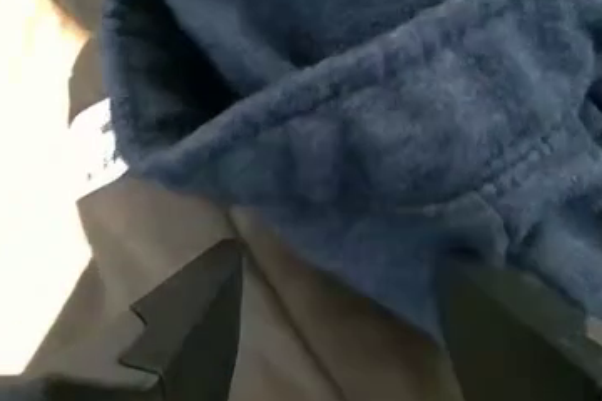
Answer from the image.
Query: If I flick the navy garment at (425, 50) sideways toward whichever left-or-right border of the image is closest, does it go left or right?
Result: Right.
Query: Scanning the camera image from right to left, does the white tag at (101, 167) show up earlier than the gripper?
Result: No.
